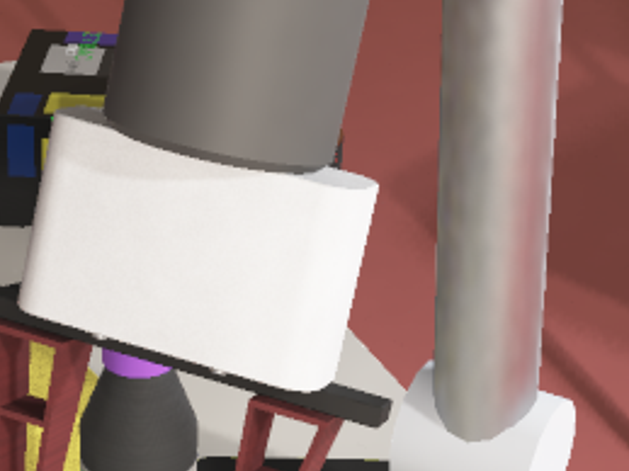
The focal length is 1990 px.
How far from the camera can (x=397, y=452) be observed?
79.8 cm

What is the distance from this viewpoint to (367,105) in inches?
114.25

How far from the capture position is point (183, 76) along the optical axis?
1.598 feet

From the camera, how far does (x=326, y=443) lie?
1.708 ft

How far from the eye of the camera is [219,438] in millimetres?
979

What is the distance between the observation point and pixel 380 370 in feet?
3.421

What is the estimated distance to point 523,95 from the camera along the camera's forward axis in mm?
692

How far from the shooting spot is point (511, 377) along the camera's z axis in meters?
0.765
